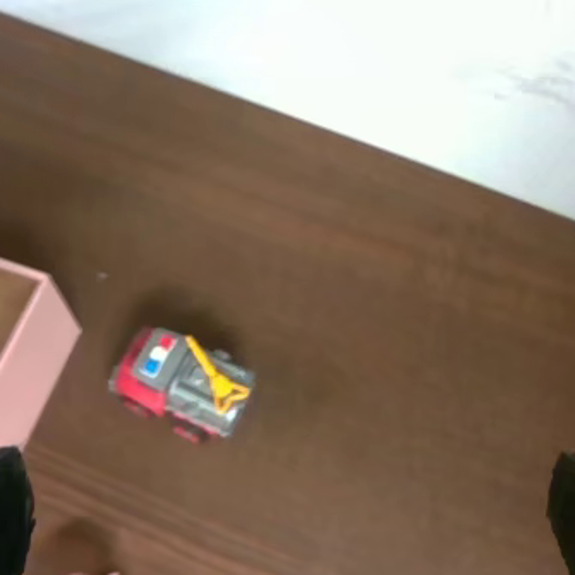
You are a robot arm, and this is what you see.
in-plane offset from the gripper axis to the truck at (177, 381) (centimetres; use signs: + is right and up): (-8.4, -15.6)
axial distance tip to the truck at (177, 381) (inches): 9.7
